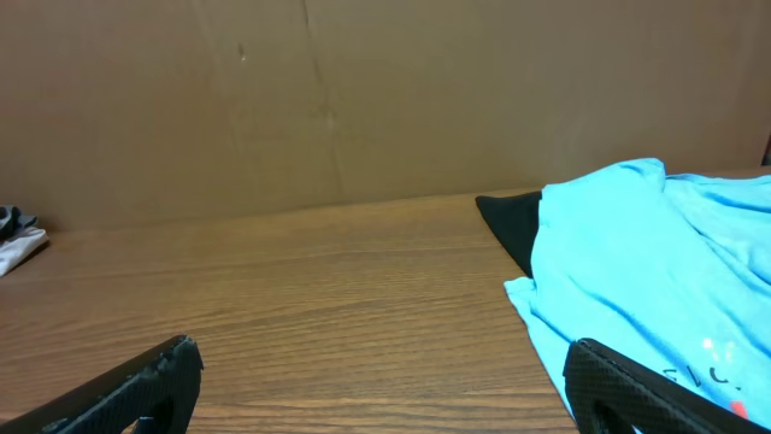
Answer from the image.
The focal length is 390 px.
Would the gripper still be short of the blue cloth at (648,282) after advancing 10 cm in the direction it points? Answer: yes
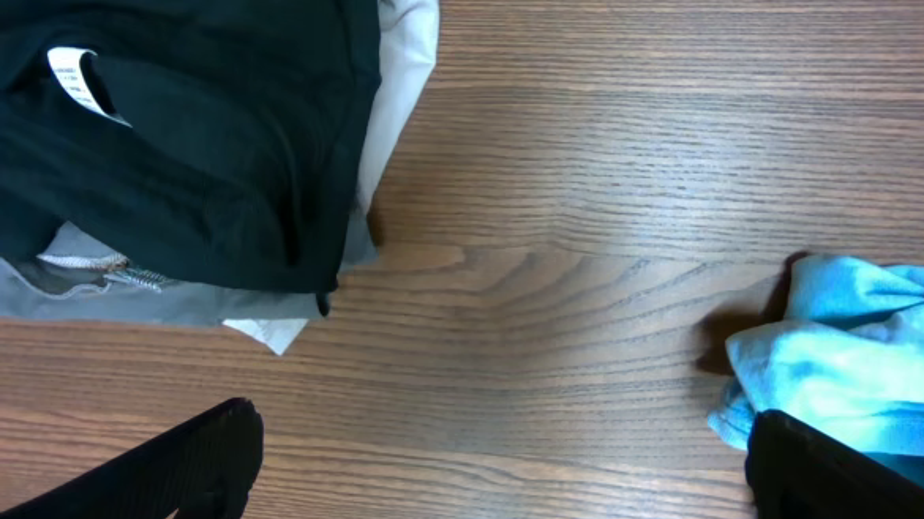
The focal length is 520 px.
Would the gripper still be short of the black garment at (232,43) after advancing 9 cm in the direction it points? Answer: yes
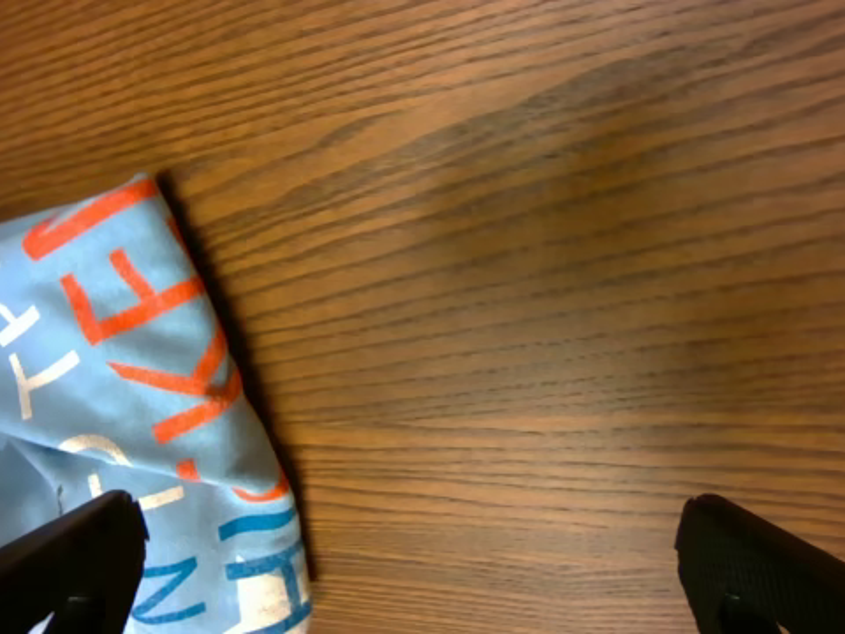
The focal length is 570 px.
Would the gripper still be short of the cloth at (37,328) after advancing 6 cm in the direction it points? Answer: yes
